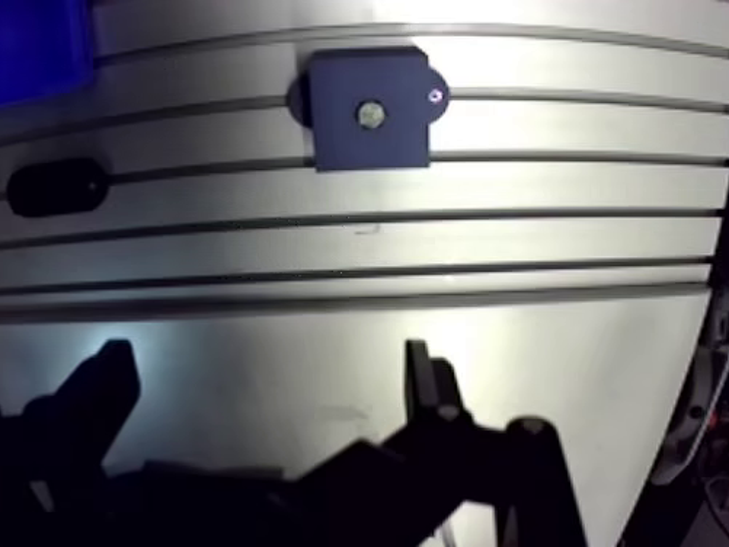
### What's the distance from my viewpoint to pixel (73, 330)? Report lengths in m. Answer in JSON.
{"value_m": 0.477}

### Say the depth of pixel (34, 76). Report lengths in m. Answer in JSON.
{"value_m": 0.382}

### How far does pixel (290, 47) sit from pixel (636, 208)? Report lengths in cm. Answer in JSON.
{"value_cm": 32.1}

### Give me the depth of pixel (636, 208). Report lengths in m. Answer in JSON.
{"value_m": 0.451}

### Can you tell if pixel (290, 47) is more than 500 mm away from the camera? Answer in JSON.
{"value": false}

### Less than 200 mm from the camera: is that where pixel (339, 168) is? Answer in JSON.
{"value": false}

